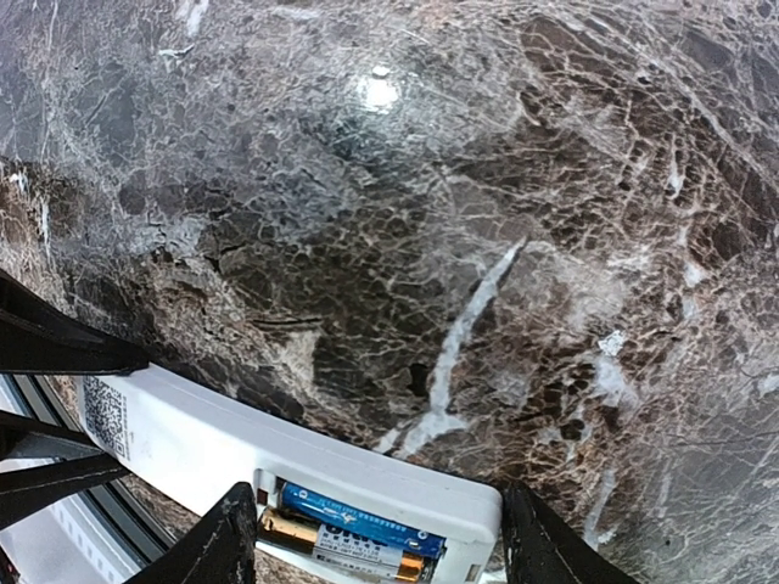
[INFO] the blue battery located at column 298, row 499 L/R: Left.
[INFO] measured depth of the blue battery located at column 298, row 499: 9.5 centimeters.
